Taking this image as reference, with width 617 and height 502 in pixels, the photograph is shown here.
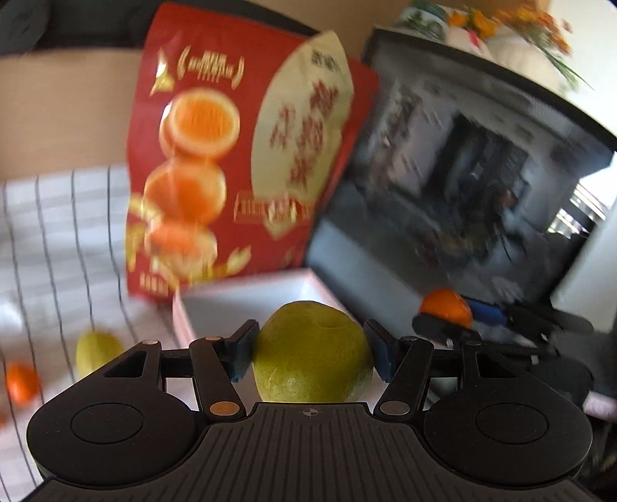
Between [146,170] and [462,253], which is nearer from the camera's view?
[146,170]

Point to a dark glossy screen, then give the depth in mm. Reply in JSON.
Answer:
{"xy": [462, 185], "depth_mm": 324}

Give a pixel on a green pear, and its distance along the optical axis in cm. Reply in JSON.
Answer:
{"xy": [312, 351], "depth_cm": 10.6}

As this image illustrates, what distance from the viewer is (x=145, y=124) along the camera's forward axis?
8.62 inches

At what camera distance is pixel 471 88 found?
264 millimetres

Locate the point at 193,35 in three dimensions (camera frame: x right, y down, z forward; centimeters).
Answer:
(-10.5, -20.0, 19.2)

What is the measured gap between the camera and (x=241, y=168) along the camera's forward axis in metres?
0.28

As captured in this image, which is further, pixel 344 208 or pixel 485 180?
pixel 344 208

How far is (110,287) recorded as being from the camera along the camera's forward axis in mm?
306

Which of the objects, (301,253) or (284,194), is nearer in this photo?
(284,194)

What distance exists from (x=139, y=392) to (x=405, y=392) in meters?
0.07

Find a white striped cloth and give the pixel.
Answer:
(58, 239)

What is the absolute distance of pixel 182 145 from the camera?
24.1cm

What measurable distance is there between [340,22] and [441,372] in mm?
454

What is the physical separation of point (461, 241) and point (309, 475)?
1.219 ft

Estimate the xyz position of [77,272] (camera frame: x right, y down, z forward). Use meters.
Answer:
(-0.281, 0.022, 0.268)

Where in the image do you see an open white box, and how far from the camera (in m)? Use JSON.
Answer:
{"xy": [231, 301], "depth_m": 0.345}

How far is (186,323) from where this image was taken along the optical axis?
0.27 metres

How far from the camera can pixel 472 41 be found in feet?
0.92

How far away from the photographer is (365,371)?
112mm

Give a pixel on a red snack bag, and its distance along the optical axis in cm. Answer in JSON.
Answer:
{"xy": [246, 154], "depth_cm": 27.4}

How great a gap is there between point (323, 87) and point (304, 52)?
1.80 inches
